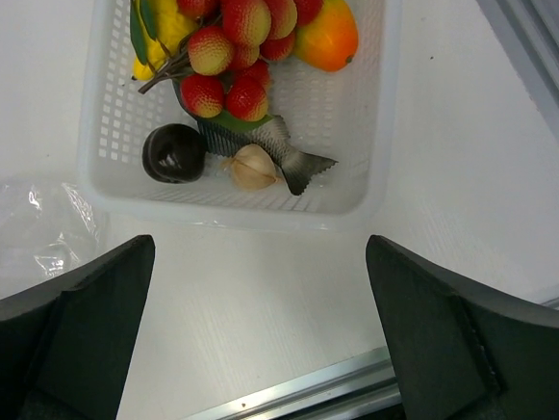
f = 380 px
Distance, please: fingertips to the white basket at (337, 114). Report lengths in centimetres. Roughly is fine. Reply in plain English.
The fingertips are 27 centimeters from the white basket.
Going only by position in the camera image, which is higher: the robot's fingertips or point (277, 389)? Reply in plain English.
In the camera image, the robot's fingertips appear higher than point (277, 389).
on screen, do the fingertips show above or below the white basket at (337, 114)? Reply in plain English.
In the photo, the fingertips are below the white basket at (337, 114).
